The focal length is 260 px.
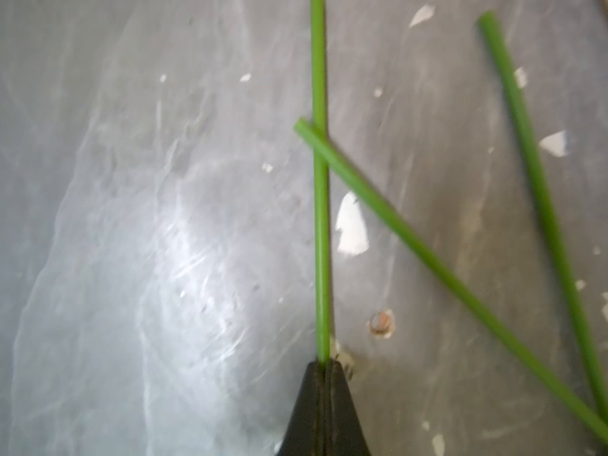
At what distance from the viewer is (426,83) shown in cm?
9.7

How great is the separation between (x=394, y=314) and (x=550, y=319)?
6.4 centimetres

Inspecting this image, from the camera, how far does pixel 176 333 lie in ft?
0.322

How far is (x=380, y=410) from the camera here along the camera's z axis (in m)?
0.098

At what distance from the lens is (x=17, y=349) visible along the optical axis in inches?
3.89

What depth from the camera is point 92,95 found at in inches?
3.87

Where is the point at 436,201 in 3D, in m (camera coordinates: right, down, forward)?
(0.052, -0.010, 0.097)

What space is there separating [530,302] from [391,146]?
0.263 ft

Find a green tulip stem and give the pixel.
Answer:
(321, 197)

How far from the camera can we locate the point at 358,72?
0.097m

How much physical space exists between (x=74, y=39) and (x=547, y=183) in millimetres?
186

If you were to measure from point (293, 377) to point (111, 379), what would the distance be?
6.7 centimetres

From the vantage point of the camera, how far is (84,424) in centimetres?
9.9

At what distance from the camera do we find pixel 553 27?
0.097m

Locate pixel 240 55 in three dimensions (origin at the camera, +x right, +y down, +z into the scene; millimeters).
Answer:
(-23, -60, 98)
